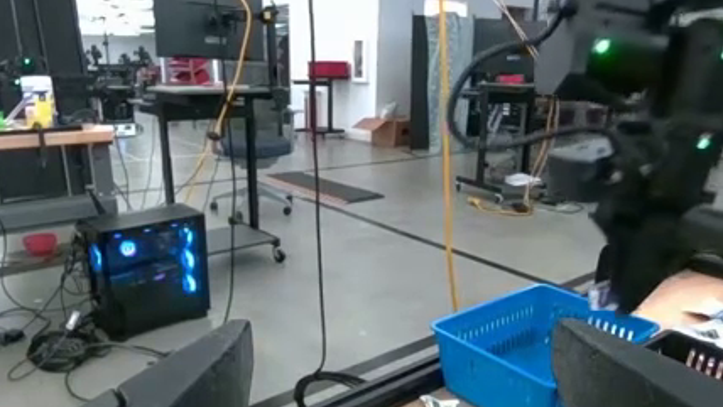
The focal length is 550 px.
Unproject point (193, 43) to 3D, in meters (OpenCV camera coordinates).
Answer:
(-0.646, -0.612, 2.124)

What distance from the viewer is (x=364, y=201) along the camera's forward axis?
3.463 m

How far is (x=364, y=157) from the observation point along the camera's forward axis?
4.668 meters

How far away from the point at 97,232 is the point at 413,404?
63.44 inches

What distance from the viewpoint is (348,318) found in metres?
1.970

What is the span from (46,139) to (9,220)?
1.293ft

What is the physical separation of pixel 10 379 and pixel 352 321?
1.100m

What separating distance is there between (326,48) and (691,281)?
4.749 meters

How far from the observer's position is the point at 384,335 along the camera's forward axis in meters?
1.849

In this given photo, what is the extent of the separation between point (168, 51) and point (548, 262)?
5.883 feet

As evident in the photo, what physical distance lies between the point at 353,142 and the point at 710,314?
4726 mm

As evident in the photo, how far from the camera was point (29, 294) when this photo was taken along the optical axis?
214.2cm

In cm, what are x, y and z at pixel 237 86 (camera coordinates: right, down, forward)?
(-50.7, -47.1, 225.4)

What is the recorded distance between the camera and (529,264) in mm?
2398

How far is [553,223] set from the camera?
296.3 cm

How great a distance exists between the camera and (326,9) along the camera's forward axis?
5026mm

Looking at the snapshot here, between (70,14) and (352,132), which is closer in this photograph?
(70,14)

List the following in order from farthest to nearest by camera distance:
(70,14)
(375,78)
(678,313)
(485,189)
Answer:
1. (375,78)
2. (485,189)
3. (70,14)
4. (678,313)

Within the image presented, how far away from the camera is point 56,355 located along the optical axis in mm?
1709

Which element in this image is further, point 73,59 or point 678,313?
point 73,59

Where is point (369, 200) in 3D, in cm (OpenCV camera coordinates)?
(4.6, -1.6, 350.7)

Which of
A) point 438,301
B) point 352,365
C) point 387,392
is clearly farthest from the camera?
point 438,301

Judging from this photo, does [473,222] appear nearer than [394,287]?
No
